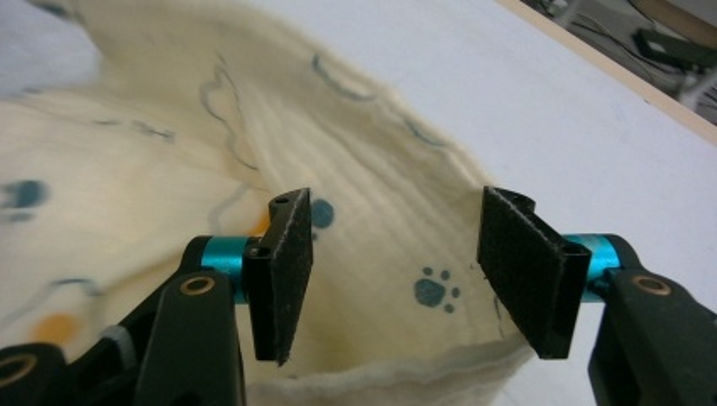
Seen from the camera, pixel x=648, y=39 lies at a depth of 168.4 centimetres.
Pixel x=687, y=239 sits 21.6 centimetres from the camera.
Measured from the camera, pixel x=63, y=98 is 17.1 centimetres away.
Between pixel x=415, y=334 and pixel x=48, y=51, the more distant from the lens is pixel x=48, y=51.
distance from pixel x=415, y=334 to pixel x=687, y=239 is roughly 19.6 centimetres
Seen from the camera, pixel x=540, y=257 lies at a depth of 7.5 centimetres.
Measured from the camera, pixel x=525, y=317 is 8.0 centimetres away.
